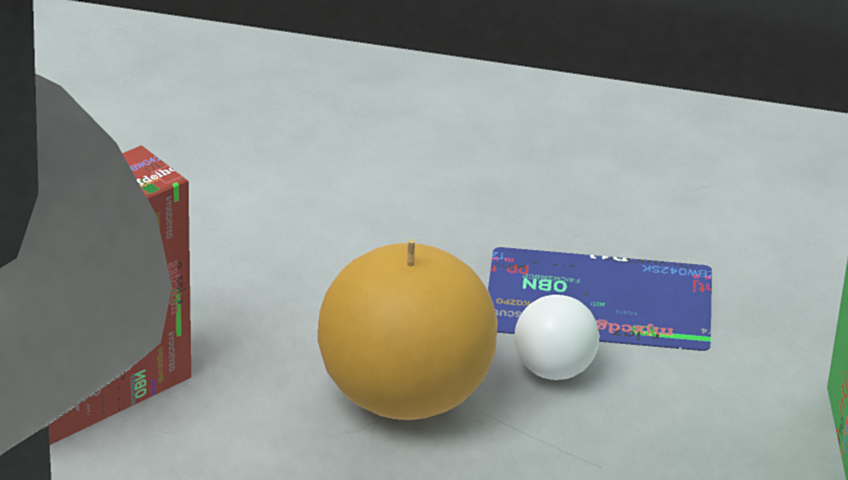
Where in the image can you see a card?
(610,294)

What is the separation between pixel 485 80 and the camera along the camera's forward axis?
1184 millimetres

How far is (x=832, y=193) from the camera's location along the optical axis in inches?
44.29

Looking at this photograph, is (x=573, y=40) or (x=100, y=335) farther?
(x=100, y=335)

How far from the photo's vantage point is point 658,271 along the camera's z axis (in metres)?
1.07

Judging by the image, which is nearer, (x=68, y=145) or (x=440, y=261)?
(x=68, y=145)

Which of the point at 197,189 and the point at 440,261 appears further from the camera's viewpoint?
the point at 197,189

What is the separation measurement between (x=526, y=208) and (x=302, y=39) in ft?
0.51

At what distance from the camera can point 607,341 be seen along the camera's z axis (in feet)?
3.41

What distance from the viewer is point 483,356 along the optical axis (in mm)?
976

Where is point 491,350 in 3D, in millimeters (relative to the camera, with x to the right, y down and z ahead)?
(24, 39, 982)

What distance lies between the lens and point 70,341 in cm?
71.1

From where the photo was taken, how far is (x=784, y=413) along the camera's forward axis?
1009mm

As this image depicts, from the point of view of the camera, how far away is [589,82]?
1.19 meters

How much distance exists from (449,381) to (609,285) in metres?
0.12

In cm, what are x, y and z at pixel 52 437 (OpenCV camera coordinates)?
(-13.1, 7.0, 97.7)

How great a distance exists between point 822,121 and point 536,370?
0.742 ft

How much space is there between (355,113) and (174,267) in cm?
20.2
